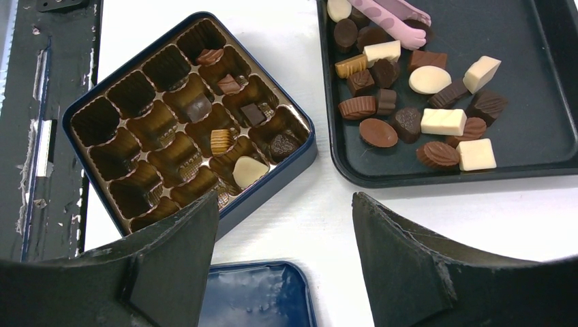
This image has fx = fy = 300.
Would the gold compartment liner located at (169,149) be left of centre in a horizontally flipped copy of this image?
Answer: no
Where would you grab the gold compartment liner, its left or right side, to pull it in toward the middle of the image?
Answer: right
